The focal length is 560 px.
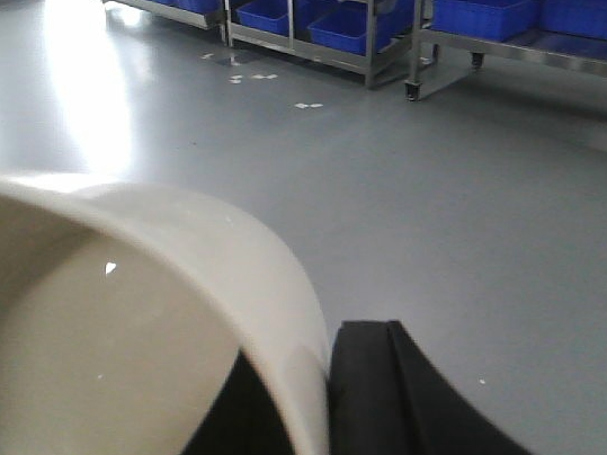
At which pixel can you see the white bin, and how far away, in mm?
(99,331), 183 mm

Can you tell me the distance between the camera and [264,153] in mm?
2477

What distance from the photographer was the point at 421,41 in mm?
2769

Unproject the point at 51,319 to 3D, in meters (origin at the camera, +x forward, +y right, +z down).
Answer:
(0.178, -0.078, 0.028)

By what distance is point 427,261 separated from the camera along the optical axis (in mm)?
1766

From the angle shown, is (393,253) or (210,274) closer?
(210,274)

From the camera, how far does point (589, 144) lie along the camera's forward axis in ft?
7.833

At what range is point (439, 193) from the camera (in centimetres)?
211.9

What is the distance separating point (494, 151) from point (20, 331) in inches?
94.95

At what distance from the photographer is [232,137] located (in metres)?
2.630

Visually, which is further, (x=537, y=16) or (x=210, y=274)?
(x=537, y=16)

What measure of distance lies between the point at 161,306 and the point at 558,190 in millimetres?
2162

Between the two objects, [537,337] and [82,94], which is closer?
[537,337]

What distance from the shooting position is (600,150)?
2343mm

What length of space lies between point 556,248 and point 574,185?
45.2 centimetres

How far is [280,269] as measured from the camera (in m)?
0.122

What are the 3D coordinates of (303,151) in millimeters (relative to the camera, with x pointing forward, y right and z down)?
(2469, -3, -338)

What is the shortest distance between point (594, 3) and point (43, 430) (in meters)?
2.938
